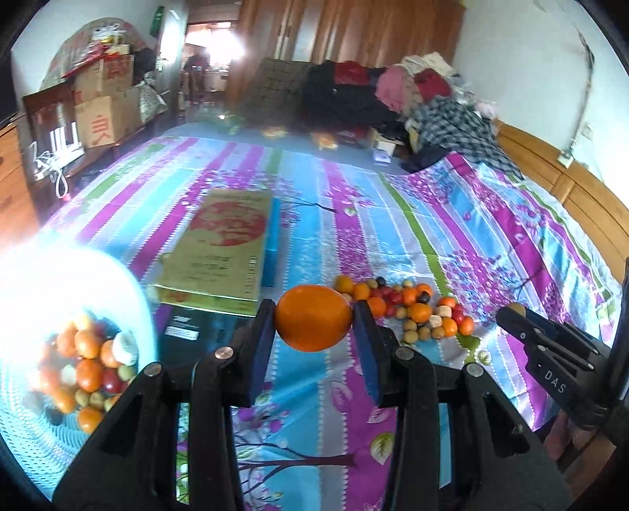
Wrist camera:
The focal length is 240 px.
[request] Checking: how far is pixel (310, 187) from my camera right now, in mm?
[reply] 734 mm.
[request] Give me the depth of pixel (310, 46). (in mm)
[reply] 1439 mm.
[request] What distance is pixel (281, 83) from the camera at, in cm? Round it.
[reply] 154 cm.
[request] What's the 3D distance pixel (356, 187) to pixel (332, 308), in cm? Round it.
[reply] 77 cm.
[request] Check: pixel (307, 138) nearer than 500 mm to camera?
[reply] No.
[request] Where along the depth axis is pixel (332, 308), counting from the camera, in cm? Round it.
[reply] 11 cm.
